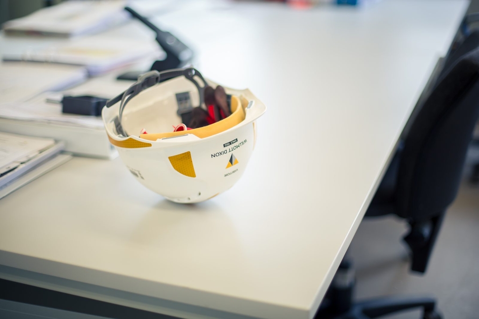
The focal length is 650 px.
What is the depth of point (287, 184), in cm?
110.1
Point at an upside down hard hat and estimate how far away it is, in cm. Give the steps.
Pixel: (183, 148)
Endpoints: (103, 109), (248, 158)
Span in pixels = √((248 - 103)² + (158 - 109)²) = 153 px
True span ≈ 23.6 cm
Depth = focal length × true span / span in pixels = 650 × 23.6 / 153 = 100.3 cm
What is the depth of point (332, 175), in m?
1.123
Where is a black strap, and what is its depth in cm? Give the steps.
Pixel: (152, 81)
Endpoints: (106, 106), (198, 71)
Span in pixels = √((198 - 106)² + (106 - 71)²) = 98 px
True span ≈ 16.0 cm
Depth = focal length × true span / span in pixels = 650 × 16.0 / 98 = 106.1 cm
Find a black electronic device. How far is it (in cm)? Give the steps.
Pixel: (167, 46)
Endpoints: (124, 8), (183, 66)
Span in pixels = √((183 - 124)² + (66 - 8)²) = 83 px
True span ≈ 17.5 cm
Depth = focal length × true span / span in pixels = 650 × 17.5 / 83 = 137.0 cm
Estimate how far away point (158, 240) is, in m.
0.983
